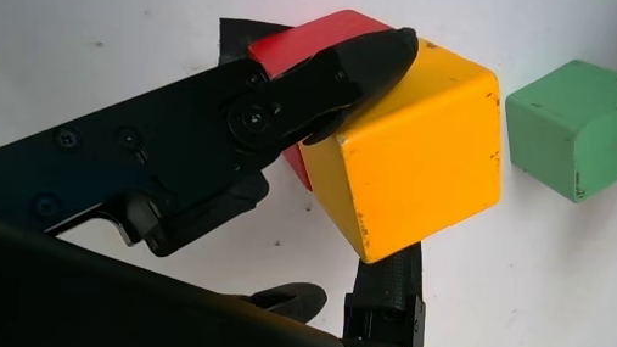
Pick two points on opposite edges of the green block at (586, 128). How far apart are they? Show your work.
Physical size ≈ 6.6 cm
Edges: (554, 70), (614, 180)
Size in the image = √((614 - 554)² + (180 - 70)²) = 125 px
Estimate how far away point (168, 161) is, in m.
0.08
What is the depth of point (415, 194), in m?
0.14
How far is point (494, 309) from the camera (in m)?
0.36
